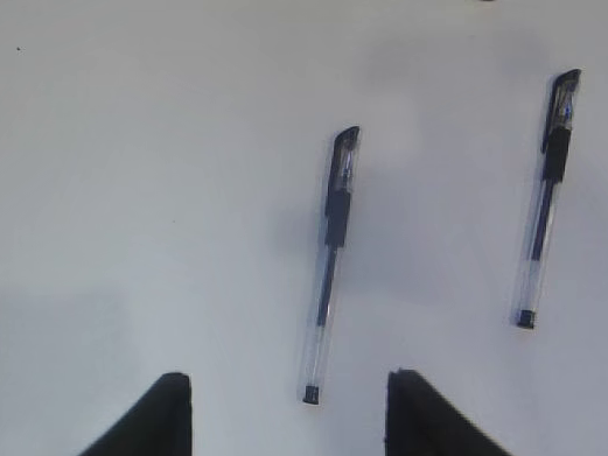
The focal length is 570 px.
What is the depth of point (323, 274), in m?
0.31
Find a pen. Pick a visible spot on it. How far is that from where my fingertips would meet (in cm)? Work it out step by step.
Where the fingertips would meet: pixel (289, 411), depth ≈ 12.0 cm
Pen: pixel (559, 125), depth ≈ 32.1 cm
Ahead = object depth - fingertip depth = 32.1 - 12.0 = 20.1 cm
Right of the fingertips ≈ 15.3 cm
Down from the fingertips ≈ -10.7 cm
Total distance = √(ahead² + right² + down²) = √(20.1² + 15.3² + (-10.7)²) = 27.4 cm
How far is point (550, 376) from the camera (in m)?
0.30
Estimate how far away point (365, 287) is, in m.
0.31
